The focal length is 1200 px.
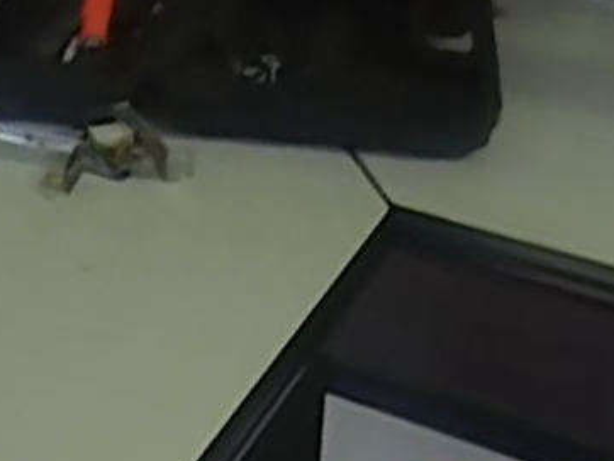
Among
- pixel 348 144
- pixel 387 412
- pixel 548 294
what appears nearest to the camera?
pixel 548 294

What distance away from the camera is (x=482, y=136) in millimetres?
570

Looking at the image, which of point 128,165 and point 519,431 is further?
point 519,431

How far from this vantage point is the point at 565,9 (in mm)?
723

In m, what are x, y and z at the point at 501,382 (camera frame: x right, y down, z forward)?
(0.092, 0.072, 0.587)

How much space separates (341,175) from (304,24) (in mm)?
129

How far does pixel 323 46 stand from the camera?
62.9 cm

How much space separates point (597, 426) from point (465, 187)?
0.132 meters

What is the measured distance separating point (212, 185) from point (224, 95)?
72 millimetres

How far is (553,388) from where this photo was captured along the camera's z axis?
1.879 ft

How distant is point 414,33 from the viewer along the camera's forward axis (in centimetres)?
65.1

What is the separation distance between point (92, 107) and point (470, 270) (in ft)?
0.634

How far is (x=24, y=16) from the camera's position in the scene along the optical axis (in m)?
0.618

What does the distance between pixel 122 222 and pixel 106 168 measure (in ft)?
0.138

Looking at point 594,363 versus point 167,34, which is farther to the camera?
point 167,34

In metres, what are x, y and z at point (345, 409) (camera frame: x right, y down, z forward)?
(0.020, 0.097, 0.662)

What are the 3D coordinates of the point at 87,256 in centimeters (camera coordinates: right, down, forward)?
(-8.9, 1.1, 48.2)

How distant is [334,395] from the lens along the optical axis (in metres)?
0.656

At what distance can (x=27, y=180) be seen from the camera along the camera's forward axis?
536 millimetres

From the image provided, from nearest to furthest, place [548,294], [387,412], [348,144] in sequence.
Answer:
[548,294] → [348,144] → [387,412]

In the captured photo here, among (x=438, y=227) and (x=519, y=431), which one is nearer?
(x=438, y=227)

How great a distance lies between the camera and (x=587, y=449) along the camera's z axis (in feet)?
1.956

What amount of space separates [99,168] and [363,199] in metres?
0.122
